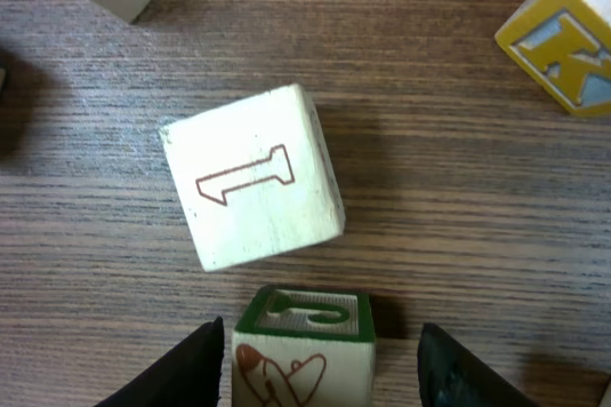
From the fingertips, the distance to the yellow-faced cube at (x=602, y=49) comes to 87 mm.
Relative to the jaws and in their own frame, the shell-and-W cube at (x=305, y=330) is 3 mm left, 13 mm up and 11 mm back.
